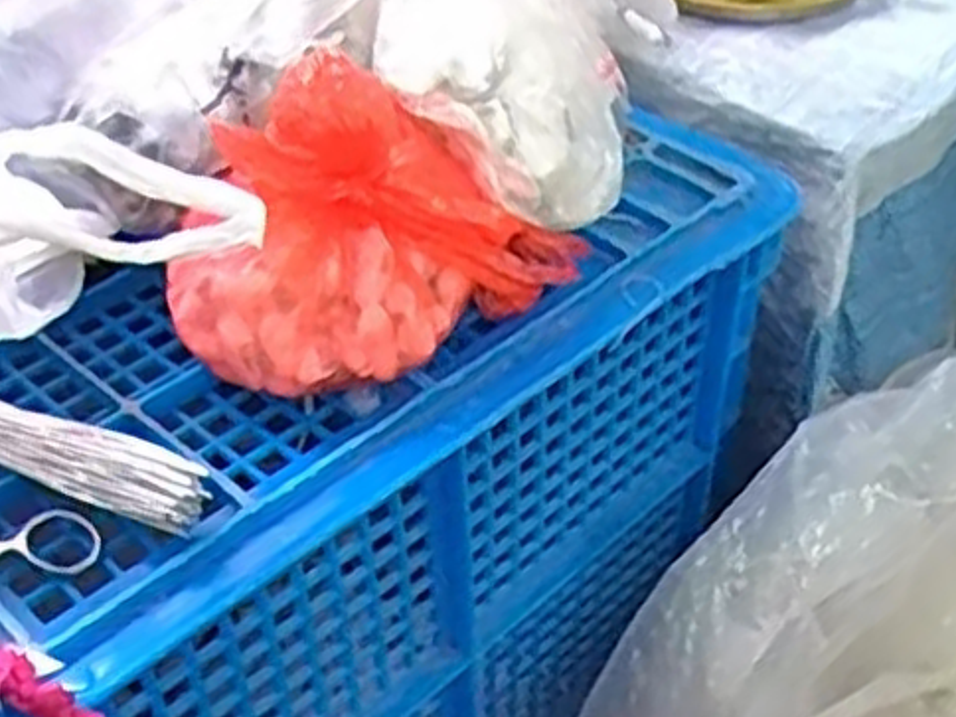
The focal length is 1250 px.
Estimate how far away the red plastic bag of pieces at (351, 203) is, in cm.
51.1
